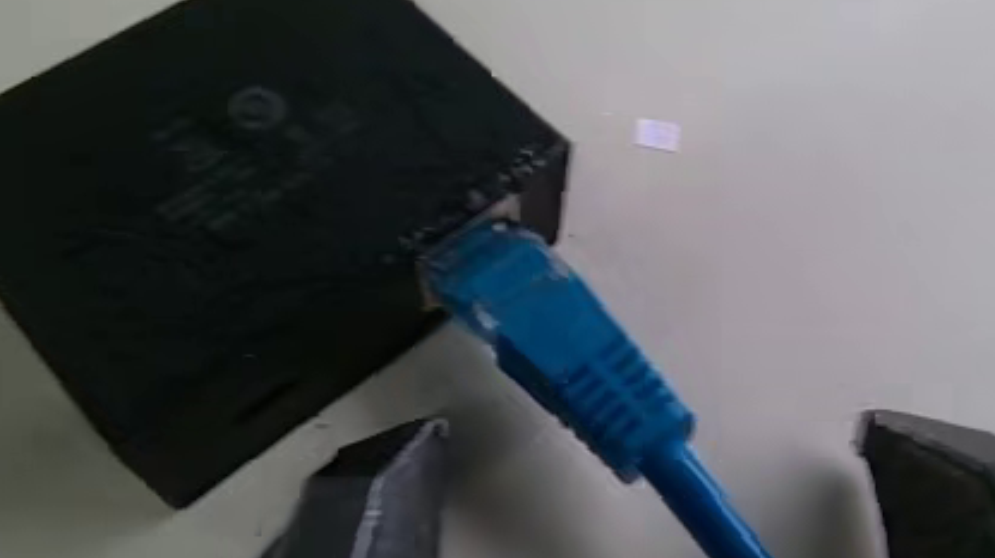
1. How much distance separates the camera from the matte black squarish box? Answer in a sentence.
Seen from the camera, the matte black squarish box lies at a depth of 0.100 m.
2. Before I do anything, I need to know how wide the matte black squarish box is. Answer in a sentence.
The real width of the matte black squarish box is roughly 0.058 m.
